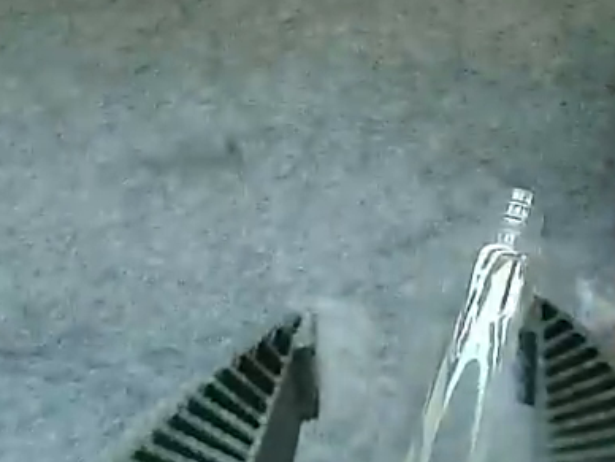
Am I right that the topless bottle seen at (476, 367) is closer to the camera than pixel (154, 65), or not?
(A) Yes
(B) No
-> A
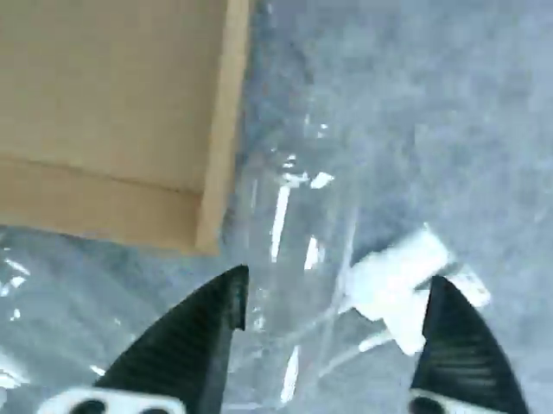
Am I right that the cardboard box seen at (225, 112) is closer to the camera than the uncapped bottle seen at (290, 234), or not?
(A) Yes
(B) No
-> A
